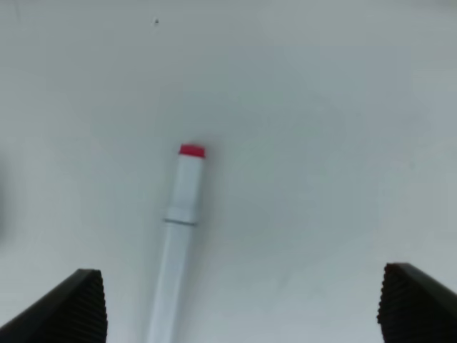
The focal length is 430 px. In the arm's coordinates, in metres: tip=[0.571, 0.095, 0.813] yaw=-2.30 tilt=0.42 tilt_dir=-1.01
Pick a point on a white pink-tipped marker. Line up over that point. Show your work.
White pink-tipped marker: at (182, 228)
Where the gripper would land: (216, 235)
Gap right in the picture ≈ -0.017 m
Gap up in the picture ≈ 0.007 m
Picture right, in the arm's axes = (cos(yaw), sin(yaw)) = (cos(-2.30), sin(-2.30)) = (-0.666, -0.746)
Picture up, in the arm's axes = (-sin(yaw), cos(yaw)) = (0.746, -0.666)
Move = gap right * picture right + gap up * picture up = -0.017 * (-0.666, -0.746) + 0.007 * (0.746, -0.666) = (0.017, 0.008) m
New position = tip + move = (0.571, 0.095) + (0.017, 0.008) = (0.588, 0.103) m
Length of the move = sqrt(0.017^2 + 0.008^2) = 0.019 m
Lined up to begin with (within 0.02 m)? 0.019 < 0.02, so yes
